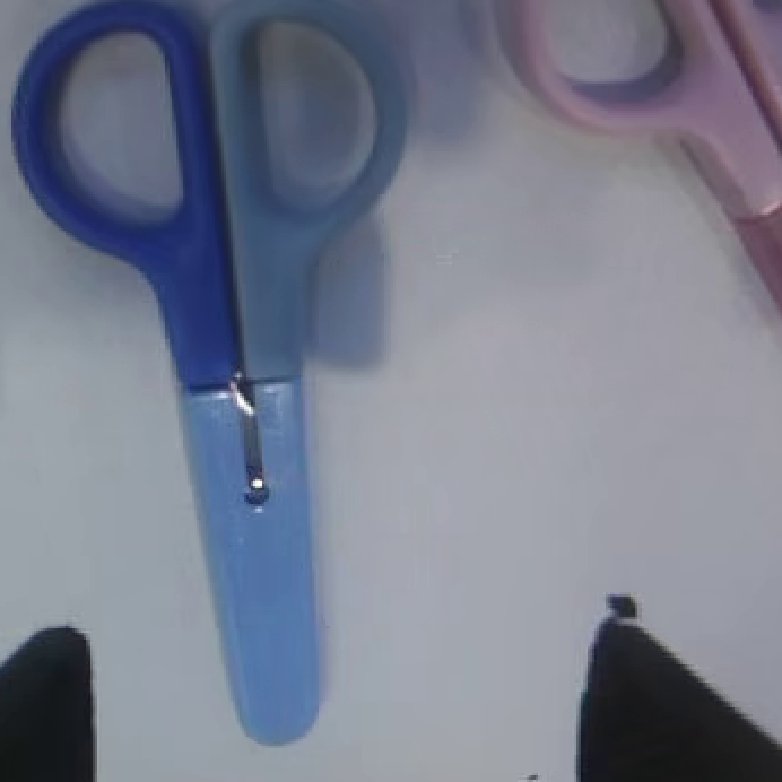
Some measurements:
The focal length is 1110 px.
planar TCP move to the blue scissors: 1.7cm left / 3.8cm up.
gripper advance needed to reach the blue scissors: 5.9cm.
